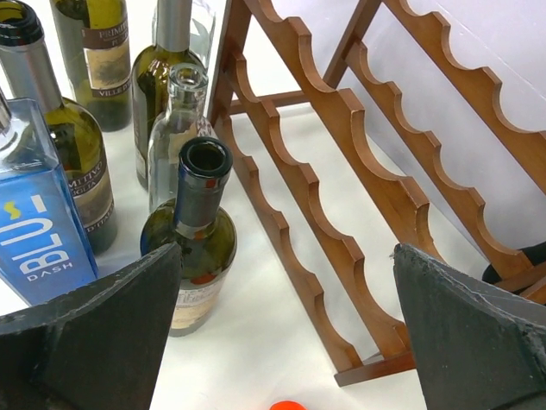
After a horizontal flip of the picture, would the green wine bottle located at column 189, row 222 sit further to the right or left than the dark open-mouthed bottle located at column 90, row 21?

Left

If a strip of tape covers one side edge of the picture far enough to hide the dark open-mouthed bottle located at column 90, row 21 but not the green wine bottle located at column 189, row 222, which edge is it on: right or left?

Left

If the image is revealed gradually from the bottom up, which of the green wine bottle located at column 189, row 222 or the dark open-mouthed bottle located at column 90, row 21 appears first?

The green wine bottle

